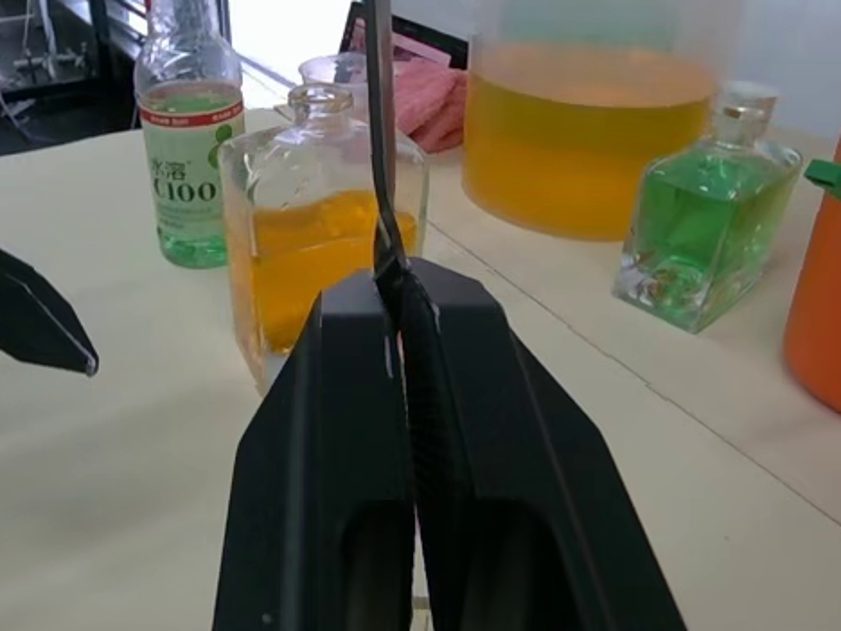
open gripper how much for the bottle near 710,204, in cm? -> It's about 8.4cm across.
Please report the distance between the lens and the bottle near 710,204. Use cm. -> That's 37.0cm.
